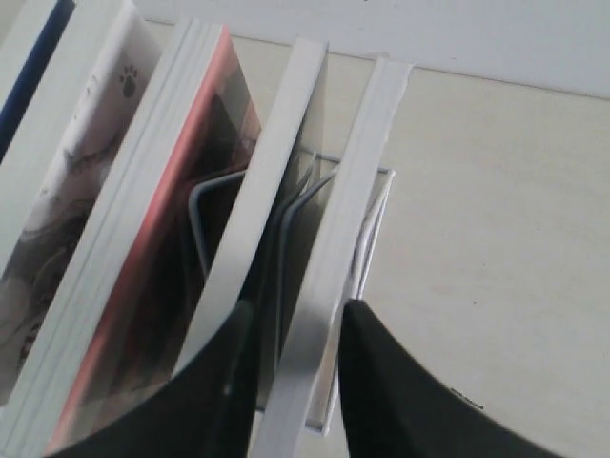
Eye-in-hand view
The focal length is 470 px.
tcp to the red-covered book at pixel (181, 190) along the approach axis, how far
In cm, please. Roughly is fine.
approx. 6 cm

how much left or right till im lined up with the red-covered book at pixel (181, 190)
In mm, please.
left: 42 mm

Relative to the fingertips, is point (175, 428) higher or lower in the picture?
lower

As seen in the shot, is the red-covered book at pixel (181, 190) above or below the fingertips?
above

